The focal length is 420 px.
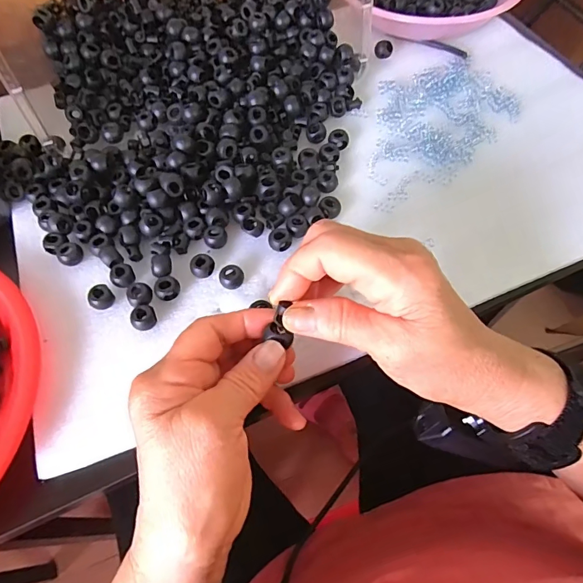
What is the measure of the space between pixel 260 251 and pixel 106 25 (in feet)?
0.878

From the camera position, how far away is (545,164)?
1.220 feet

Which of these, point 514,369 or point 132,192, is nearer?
point 514,369

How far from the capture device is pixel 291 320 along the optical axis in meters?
0.228

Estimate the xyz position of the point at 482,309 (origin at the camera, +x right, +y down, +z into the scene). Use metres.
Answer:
(0.142, 0.013, 0.315)

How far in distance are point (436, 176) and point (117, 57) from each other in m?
0.308

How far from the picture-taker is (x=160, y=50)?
1.301 ft

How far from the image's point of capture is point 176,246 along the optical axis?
0.321 metres

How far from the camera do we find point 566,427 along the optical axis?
8.79 inches

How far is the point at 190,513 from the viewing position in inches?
7.54

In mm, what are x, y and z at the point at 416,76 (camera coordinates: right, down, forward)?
(121, -208, 411)

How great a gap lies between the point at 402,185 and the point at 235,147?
0.141 m

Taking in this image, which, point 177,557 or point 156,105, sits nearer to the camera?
point 177,557

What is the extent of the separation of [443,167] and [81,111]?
1.060 feet

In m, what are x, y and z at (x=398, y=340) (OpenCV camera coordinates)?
(0.050, 0.023, 0.199)

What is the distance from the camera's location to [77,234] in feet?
1.072

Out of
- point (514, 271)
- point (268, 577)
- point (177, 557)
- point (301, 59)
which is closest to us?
point (177, 557)

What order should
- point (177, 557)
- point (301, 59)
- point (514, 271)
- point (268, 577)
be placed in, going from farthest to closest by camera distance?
point (301, 59) → point (268, 577) → point (514, 271) → point (177, 557)

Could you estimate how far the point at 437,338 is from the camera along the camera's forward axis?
197 millimetres

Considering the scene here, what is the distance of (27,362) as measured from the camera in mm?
273

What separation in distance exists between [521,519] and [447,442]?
0.523 feet

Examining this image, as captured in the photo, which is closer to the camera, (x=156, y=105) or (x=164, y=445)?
(x=164, y=445)

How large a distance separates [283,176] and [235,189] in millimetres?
43
